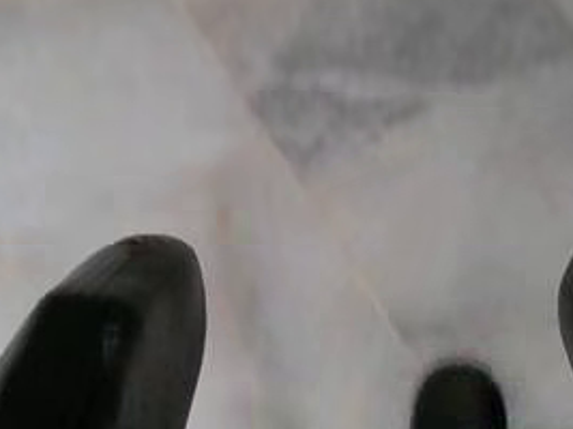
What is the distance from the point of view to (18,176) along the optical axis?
28.01 inches

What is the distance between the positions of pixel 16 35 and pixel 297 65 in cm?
23.4

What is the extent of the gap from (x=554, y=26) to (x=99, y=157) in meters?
0.37

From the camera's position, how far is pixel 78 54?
0.71 metres

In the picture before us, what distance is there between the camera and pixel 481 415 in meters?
0.62

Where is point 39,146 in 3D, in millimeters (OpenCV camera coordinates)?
(-198, -54, 712)

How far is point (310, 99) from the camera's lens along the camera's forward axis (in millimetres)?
689

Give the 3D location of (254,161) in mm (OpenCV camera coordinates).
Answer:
(-25, -41, 689)

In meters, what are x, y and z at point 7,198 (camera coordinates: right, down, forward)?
(-0.223, -0.013, 0.711)

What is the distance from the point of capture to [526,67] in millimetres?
671

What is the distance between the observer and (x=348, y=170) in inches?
26.74

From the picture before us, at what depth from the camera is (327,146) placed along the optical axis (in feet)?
2.24

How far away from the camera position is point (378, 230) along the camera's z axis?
672mm

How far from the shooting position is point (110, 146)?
0.70 metres

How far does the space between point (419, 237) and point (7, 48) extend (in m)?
0.37

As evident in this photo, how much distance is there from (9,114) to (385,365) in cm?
36.1

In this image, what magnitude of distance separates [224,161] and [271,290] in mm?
108

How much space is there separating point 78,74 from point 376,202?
0.26 m
